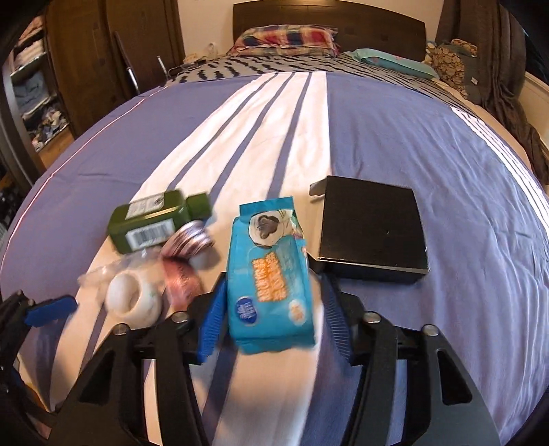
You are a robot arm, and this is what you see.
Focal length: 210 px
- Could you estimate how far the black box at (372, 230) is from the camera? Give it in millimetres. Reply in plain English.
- From the viewpoint of this photo, the black box at (372, 230) is 120 millimetres away.
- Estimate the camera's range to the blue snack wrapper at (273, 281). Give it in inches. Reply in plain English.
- The z-distance from the camera to the blue snack wrapper at (273, 281) is 4.1 inches.
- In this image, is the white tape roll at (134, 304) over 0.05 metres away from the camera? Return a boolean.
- true
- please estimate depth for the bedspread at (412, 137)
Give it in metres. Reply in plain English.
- The bedspread at (412, 137) appears at a camera distance of 0.241 metres.
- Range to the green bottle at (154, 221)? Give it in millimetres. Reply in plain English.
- The camera sees the green bottle at (154, 221) at a depth of 127 millimetres.
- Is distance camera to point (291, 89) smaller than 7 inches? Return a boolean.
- false
